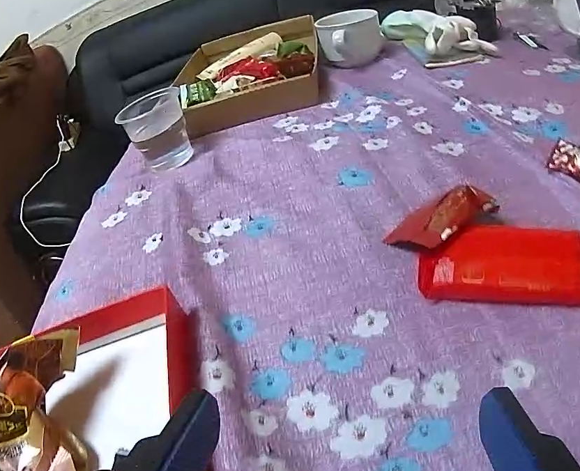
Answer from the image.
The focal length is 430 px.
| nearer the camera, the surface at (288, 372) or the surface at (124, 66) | the surface at (288, 372) |
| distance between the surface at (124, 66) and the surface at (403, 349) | 1550 mm |
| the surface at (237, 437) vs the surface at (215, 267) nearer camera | the surface at (237, 437) |
